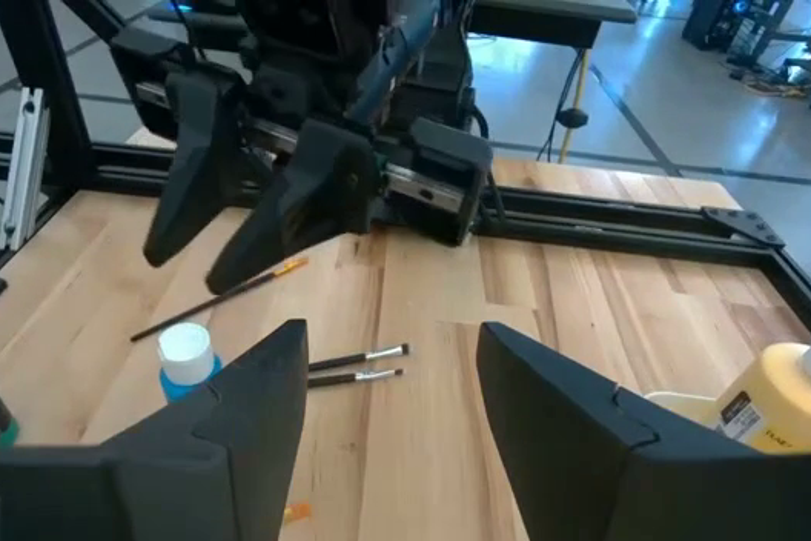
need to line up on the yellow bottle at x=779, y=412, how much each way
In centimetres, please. That's 17.7 cm to the right and 7.5 cm down.
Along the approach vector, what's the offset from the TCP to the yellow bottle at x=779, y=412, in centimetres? 8.7 cm from the fingertips.
